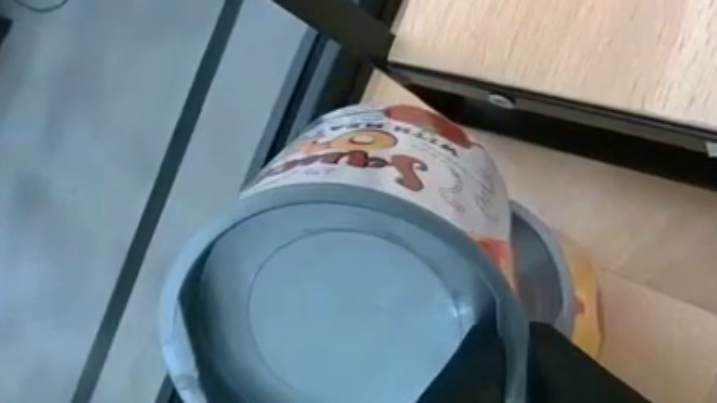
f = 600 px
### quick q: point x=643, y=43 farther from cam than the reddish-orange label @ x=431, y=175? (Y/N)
Y

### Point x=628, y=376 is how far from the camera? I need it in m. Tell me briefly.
Looks like 0.151 metres.

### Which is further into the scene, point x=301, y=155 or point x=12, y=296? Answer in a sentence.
The farther one is point x=12, y=296.

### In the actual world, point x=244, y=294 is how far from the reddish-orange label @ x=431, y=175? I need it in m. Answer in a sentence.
My estimate is 0.040 metres.

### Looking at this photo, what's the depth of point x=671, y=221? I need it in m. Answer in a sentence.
The depth is 0.154 metres.

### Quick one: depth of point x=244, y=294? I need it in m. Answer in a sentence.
It's 0.112 metres away.

